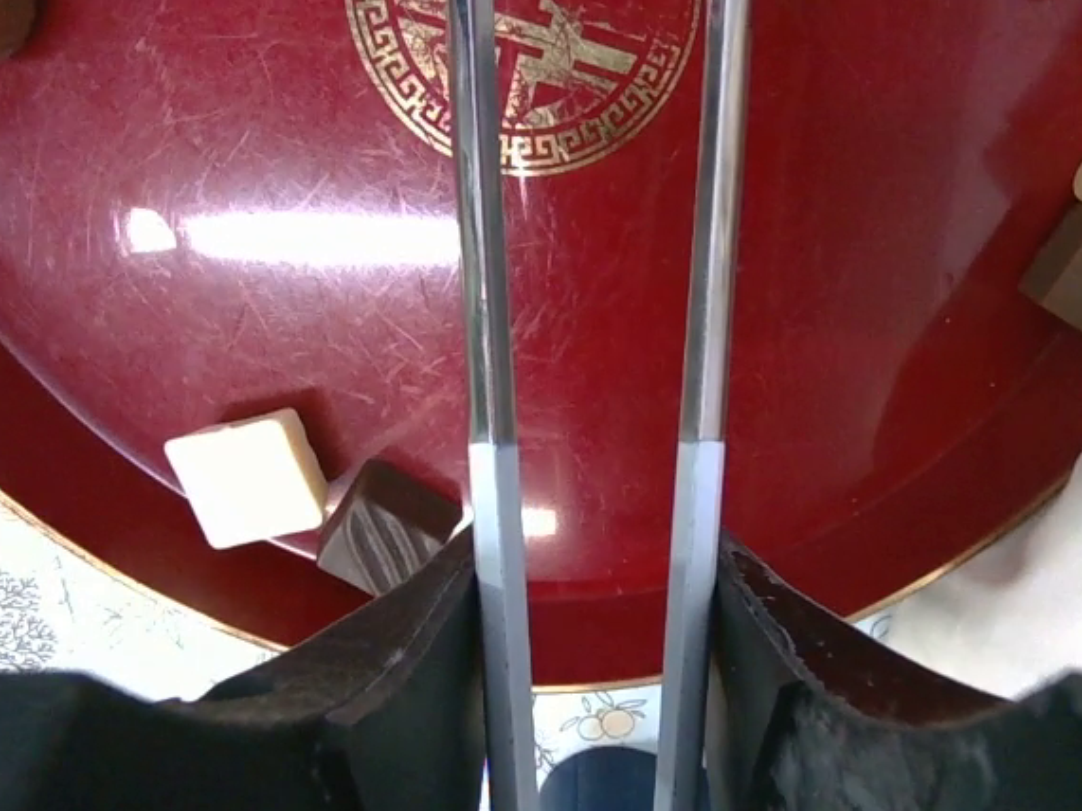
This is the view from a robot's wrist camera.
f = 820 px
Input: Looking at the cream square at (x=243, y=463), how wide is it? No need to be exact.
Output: Around 3 centimeters, I'd say.
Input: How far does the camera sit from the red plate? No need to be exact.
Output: The depth is 17 centimeters.
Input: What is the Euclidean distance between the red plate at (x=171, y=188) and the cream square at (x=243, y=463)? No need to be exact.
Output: Best guess: 6 centimeters.
